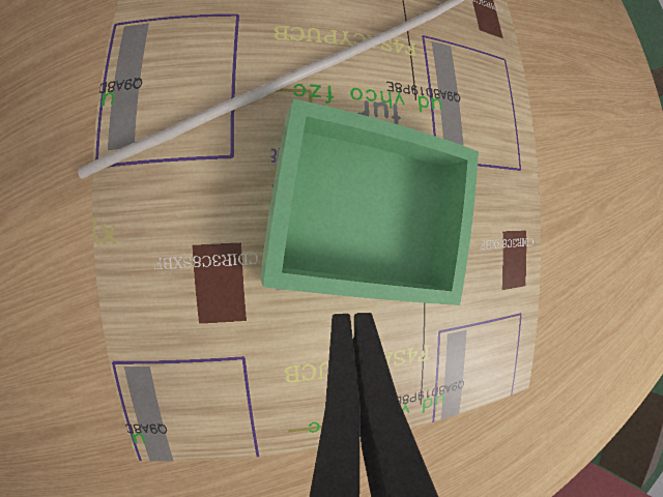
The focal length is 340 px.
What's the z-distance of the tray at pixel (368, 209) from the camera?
187 mm.
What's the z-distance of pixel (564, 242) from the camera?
238 mm.
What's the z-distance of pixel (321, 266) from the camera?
181 mm.
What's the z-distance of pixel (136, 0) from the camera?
144 mm.
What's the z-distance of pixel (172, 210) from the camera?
162 mm.
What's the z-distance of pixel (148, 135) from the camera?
156 mm.
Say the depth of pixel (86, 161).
147 mm.
